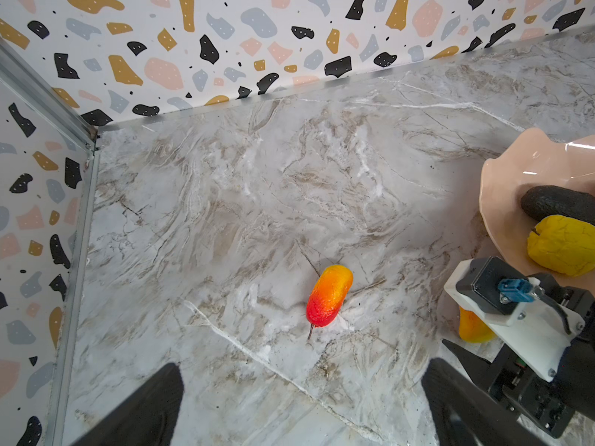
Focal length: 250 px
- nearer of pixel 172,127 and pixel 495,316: Pixel 495,316
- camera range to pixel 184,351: 32.6 cm
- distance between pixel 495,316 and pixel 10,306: 56.3 cm
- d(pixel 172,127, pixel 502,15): 68.1 cm
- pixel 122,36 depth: 41.1 cm
